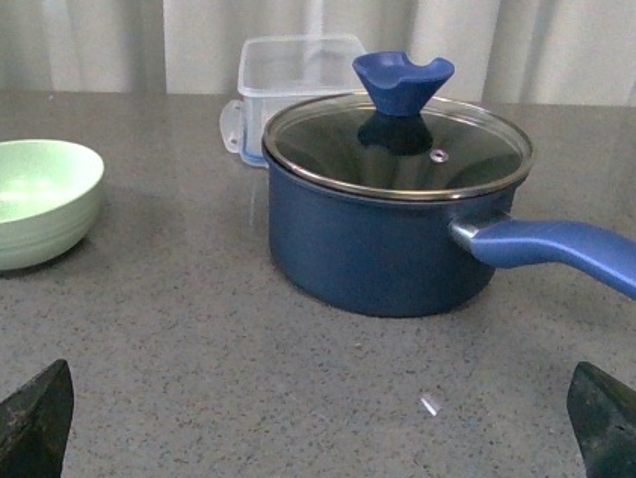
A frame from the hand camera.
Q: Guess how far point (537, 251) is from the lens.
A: 30.2 centimetres
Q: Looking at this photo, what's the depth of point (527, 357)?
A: 35.5 centimetres
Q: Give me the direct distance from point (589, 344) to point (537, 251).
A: 10.2 centimetres
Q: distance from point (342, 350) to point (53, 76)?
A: 59.4 centimetres
